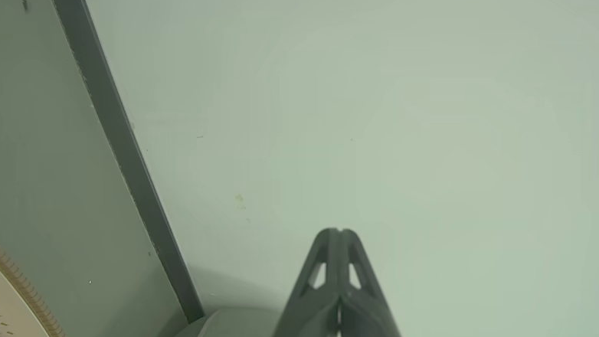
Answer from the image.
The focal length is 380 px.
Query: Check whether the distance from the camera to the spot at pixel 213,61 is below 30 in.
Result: yes
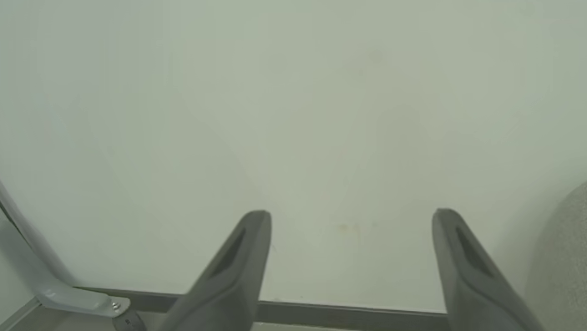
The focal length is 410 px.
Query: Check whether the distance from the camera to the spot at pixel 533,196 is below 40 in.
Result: yes
